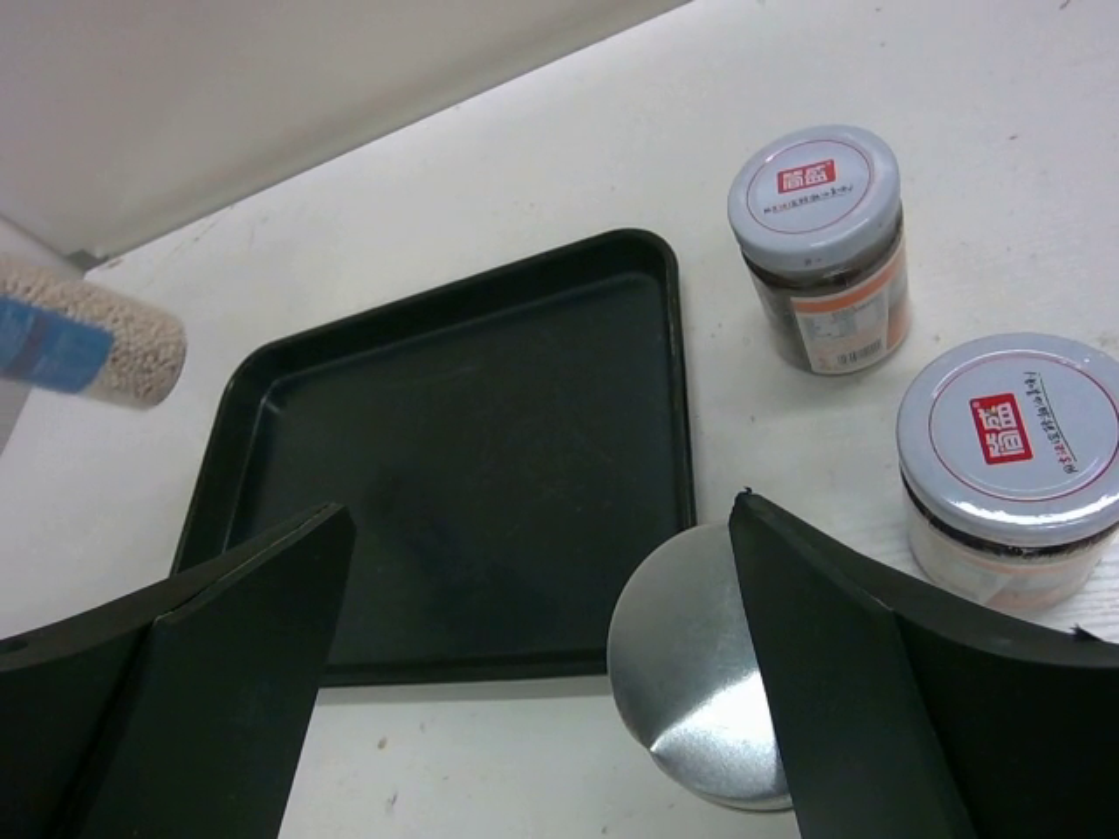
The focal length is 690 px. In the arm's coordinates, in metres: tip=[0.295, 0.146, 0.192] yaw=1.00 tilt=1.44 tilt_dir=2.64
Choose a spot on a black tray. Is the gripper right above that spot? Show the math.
Black tray: pixel (492, 418)
Spot straight below the gripper: (745, 669)
Error right in the picture ≈ -0.124 m
Error up in the picture ≈ 0.152 m
Picture right, in the arm's axes = (cos(yaw), sin(yaw)) = (cos(1.00), sin(1.00)) = (0.540, 0.841)
Picture up, in the arm's axes = (-sin(yaw), cos(yaw)) = (-0.841, 0.540)
Move = error right · picture right + error up · picture up = -0.124 · (0.540, 0.841) + 0.152 · (-0.841, 0.540) = (-0.195, -0.022) m
Goal = tip + move = (0.295, 0.146) + (-0.195, -0.022) = (0.100, 0.124) m
Length of the move = √((-0.195)² + (-0.022)²) = 0.196 m
Lined up (within 0.02 m)? 0.196 ≥ 0.02, so no
